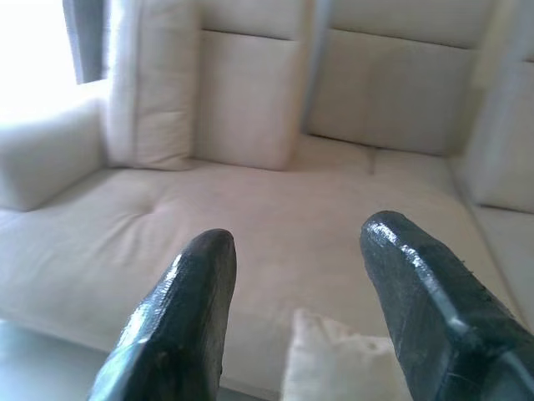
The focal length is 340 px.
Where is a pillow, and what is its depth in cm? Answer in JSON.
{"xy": [154, 33], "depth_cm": 88.6}
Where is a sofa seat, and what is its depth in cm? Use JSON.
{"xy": [89, 252], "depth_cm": 72.4}
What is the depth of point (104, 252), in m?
0.724
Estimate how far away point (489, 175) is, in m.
0.919
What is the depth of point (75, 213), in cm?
82.6
